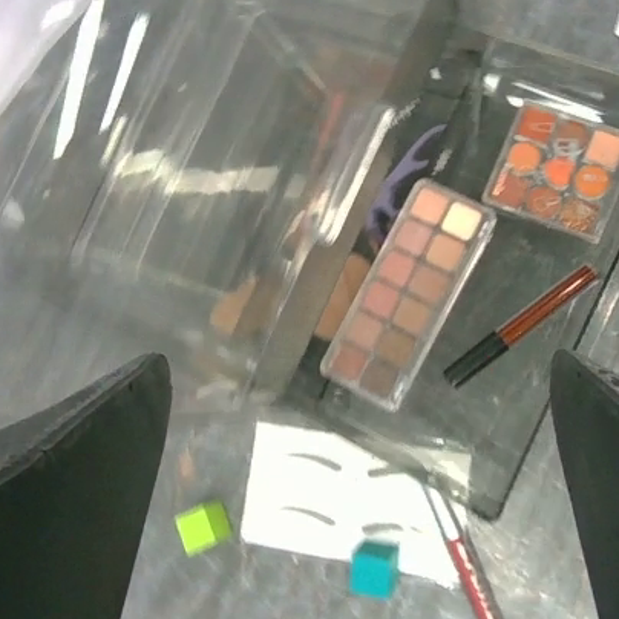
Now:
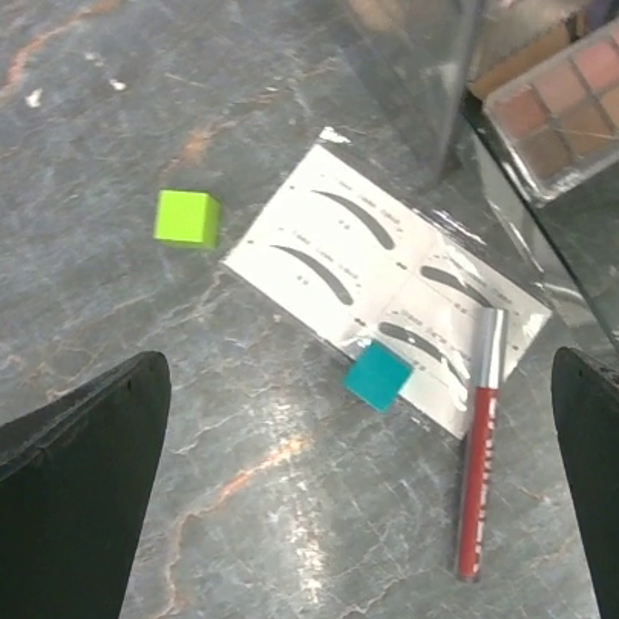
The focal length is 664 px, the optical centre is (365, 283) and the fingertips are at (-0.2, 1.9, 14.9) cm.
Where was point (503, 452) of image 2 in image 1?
[494, 576]
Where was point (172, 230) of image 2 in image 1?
[194, 542]
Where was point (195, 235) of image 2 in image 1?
[209, 537]
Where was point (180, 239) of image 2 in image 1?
[202, 544]
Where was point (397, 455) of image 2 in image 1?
[423, 616]
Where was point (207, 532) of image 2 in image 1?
out of view
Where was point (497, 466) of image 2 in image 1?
[495, 588]
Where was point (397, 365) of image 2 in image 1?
[384, 551]
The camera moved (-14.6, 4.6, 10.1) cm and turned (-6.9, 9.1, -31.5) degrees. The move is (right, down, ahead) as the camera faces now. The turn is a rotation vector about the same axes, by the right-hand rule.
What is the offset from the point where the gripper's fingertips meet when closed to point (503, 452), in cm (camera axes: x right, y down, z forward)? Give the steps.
In image 1: (494, 576)
Lens distortion: small
Without the rotation = (494, 576) rotated by (6.9, -9.1, 31.5) degrees = (246, 483)
Shift in x = 246 - 503 = -257 px
Pixels from centre = 246 - 365 = -119 px
Depth = (focal length · move right - pixels from centre · move ahead) / shift = (664 · (-14.6) - (-119) · 10.1) / (-257) = (-9694.4 - (-1201.9)) / (-257) = -8492.5 / (-257) = 33.0 cm
Right of the camera = (x - centre x) · depth / focal length = (503 - 365) · 33.0 / 664 = 6.9 cm
Down from the camera = (y - centre y) · depth / focal length = (452 - 283) · 33.0 / 664 = 8.4 cm
From the fingertips = (right, down, depth) - fingertips = (6.9, 8.4, 33.0) - (-0.2, 1.9, 14.9) = (7.1, 6.5, 18.1) cm
Is that point where the fingertips would close? no
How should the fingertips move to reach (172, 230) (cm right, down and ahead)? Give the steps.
In image 1: (194, 542)
Lens distortion: small
Without the rotation = (194, 542) rotated by (6.9, -9.1, 31.5) degrees = (-8, 312)
Shift in x = -8 - 172 = -180 px
Pixels from centre = -8 - 365 = -373 px
Depth = (focal length · move right - pixels from centre · move ahead) / shift = (664 · (-14.6) - (-373) · 10.1) / (-180) = (-9694.4 - (-3767.3)) / (-180) = -5927.1 / (-180) = 32.9 cm
Right of the camera = (x - centre x) · depth / focal length = (172 - 365) · 32.9 / 664 = -9.6 cm
Down from the camera = (y - centre y) · depth / focal length = (230 - 283) · 32.9 / 664 = -2.6 cm
From the fingertips = (right, down, depth) - fingertips = (-9.6, -2.6, 32.9) - (-0.2, 1.9, 14.9) = (-9.4, -4.5, 18.0) cm
Is that point where the fingertips would close? no
